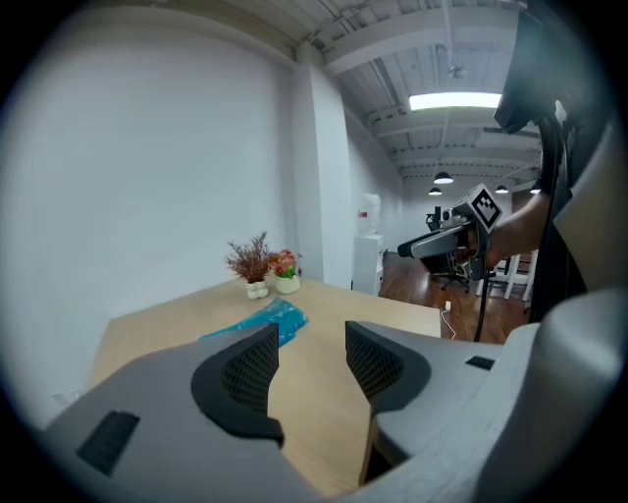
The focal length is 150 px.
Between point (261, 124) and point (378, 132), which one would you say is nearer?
point (261, 124)

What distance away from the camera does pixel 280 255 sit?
638mm

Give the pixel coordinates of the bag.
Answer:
(268, 321)

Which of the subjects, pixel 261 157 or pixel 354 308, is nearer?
pixel 354 308

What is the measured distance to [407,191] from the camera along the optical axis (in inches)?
168.20

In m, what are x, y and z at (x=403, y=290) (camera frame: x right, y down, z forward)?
(1.388, 0.639, 2.027)

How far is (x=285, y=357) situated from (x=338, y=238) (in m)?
1.059

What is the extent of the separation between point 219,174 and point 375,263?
62.77 inches

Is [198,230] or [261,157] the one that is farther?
[261,157]

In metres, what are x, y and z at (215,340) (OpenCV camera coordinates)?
(-0.061, 0.057, 0.074)

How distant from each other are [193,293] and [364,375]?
0.910 m

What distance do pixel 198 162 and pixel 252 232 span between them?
1.750 ft

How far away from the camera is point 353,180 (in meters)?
2.056

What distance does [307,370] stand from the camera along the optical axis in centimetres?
28.8

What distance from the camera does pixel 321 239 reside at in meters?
1.118

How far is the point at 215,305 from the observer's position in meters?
0.569

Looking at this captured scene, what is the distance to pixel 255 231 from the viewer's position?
959mm

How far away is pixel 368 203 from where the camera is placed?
1.526 metres
